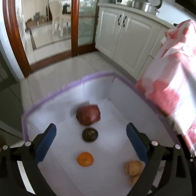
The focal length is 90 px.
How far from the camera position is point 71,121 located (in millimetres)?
247

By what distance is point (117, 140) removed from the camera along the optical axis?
235mm

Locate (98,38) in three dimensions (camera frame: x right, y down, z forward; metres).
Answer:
(0.019, -0.814, 1.076)

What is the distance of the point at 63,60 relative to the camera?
1146 millimetres

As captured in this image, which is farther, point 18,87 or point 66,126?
point 18,87

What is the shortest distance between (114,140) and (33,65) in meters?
1.366

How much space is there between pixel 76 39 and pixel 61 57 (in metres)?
0.338

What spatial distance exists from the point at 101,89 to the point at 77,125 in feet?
0.393

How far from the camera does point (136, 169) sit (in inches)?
6.63

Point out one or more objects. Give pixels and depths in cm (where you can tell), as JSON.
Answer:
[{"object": "dark round fruit", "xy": [90, 134], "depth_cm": 21.7}, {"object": "wooden-framed glass door", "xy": [46, 30]}, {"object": "red pomegranate", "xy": [88, 114], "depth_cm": 22.0}, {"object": "small orange", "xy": [84, 159], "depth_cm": 17.7}]

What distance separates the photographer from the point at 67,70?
3.404 feet

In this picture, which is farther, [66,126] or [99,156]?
[66,126]

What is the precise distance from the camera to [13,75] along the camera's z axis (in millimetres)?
745

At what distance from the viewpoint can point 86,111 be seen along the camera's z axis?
0.749 feet

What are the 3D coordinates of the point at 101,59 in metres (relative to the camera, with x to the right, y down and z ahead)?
(0.062, -0.539, 1.242)

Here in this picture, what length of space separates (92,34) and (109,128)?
1.399 m

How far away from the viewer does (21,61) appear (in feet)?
2.465

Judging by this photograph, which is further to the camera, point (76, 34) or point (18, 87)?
point (76, 34)
